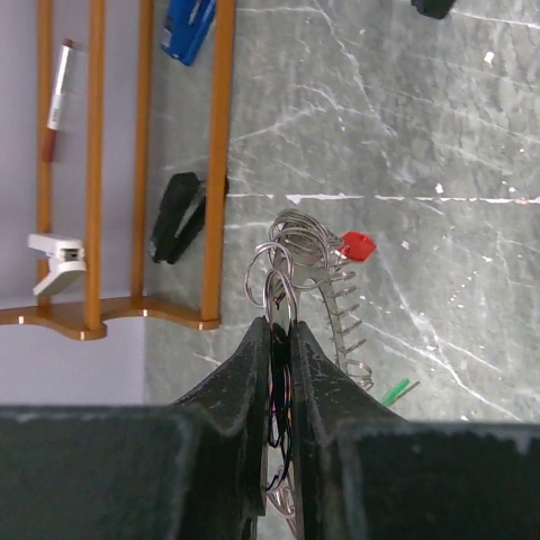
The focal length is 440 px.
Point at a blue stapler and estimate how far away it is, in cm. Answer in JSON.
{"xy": [189, 17], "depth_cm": 54.4}
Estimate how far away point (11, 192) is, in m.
0.544
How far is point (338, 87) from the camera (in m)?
0.452
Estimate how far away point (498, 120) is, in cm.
35.8
